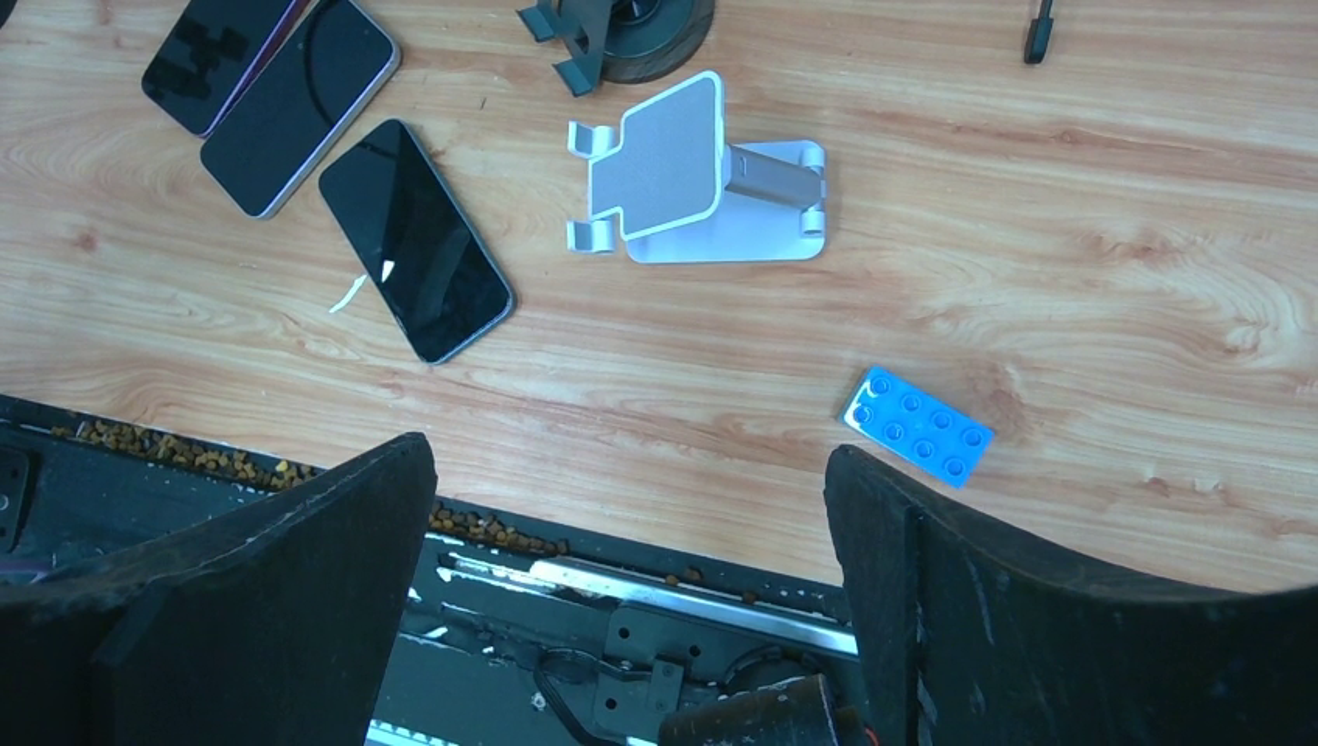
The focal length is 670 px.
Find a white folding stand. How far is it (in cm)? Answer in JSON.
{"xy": [711, 201], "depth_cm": 28.2}
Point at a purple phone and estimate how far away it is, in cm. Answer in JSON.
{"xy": [226, 38], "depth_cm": 43.6}
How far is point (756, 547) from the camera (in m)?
0.366
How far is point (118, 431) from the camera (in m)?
0.451
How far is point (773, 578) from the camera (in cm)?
36.7
